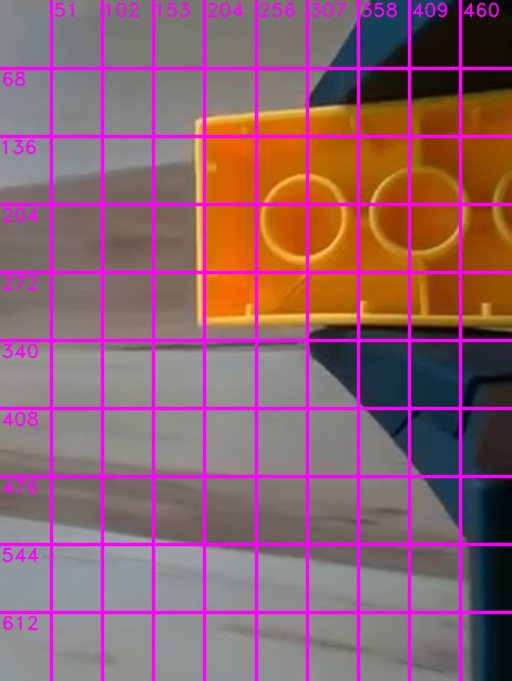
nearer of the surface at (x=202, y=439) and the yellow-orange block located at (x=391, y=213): yellow-orange block located at (x=391, y=213)
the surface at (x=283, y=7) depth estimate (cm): 14.1
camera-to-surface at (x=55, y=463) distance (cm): 16.8
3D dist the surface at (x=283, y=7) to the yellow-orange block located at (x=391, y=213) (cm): 7.7
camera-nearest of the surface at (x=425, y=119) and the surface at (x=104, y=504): surface at (x=425, y=119)
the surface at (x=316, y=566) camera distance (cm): 14.2
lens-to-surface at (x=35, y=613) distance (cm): 17.2
